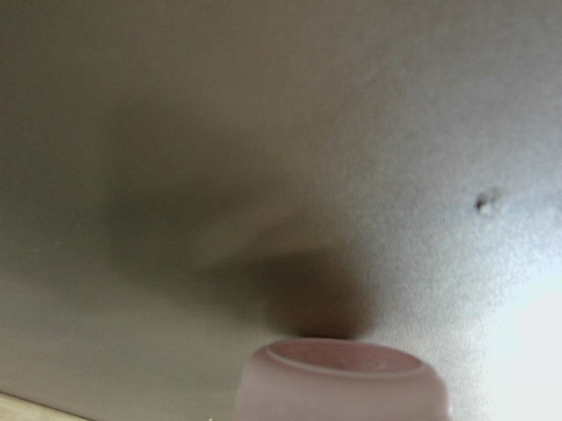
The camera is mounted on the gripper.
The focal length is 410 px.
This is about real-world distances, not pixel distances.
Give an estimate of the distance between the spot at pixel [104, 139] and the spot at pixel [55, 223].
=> 3 cm
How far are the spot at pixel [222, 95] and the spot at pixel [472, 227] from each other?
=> 6 cm
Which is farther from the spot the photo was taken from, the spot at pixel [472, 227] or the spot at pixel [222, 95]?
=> The spot at pixel [472, 227]
